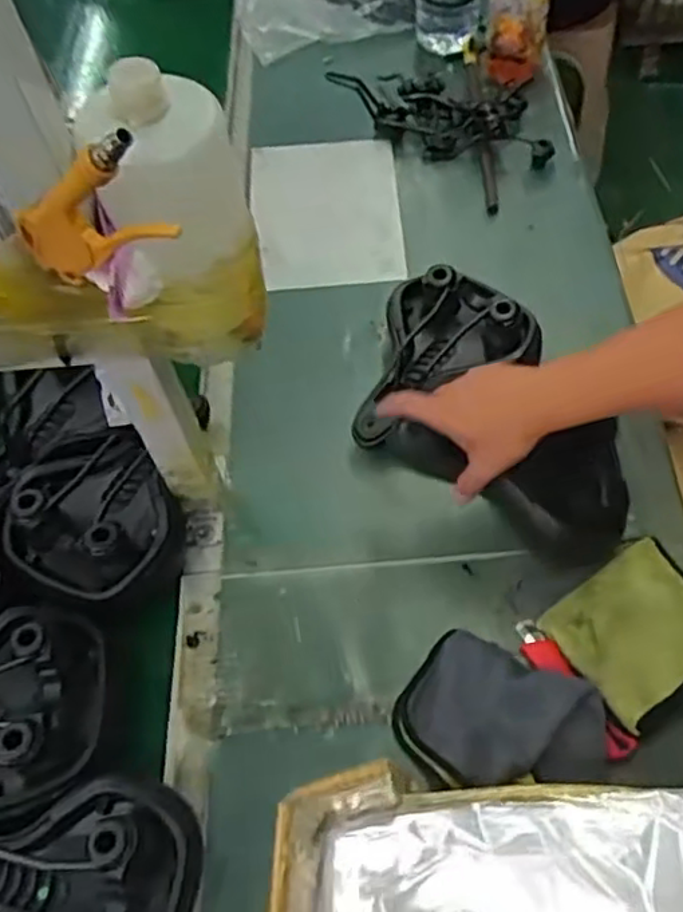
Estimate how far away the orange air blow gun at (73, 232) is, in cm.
47.6
